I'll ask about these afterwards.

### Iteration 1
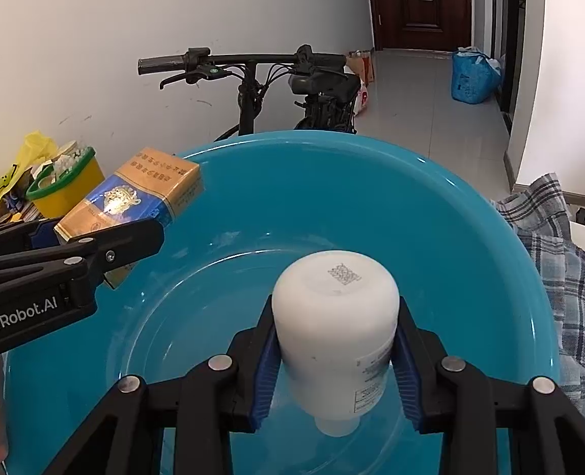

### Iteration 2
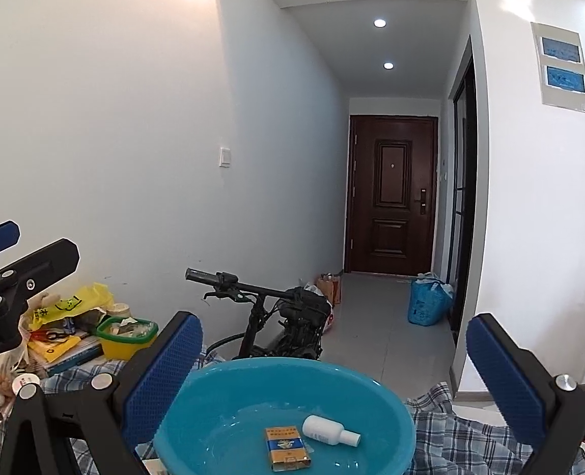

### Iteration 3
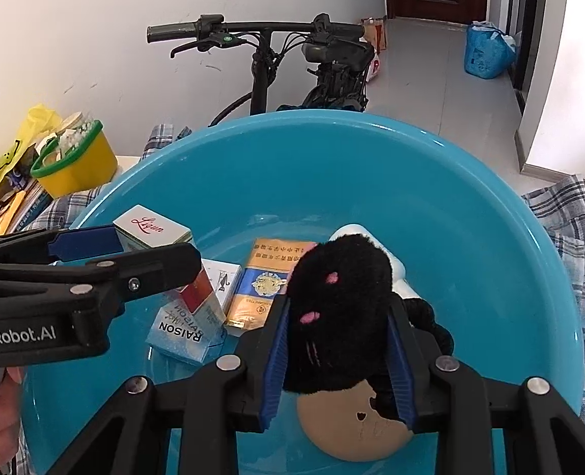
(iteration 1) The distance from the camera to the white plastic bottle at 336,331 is 8.1 cm.
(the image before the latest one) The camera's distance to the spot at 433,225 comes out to 383.3 cm.
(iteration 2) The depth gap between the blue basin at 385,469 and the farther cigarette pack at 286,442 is 13.7 cm.
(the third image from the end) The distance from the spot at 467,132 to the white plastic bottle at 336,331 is 206.7 cm.
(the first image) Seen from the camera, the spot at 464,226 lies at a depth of 16.2 cm.
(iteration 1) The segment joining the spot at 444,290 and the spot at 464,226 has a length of 4.2 cm.
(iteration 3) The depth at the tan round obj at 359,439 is 15.9 cm.
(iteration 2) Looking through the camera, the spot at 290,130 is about 220.3 cm away.
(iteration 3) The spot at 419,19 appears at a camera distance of 282.3 cm.
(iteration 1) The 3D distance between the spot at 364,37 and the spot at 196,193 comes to 353.2 cm.
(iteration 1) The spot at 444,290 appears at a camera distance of 17.5 cm.
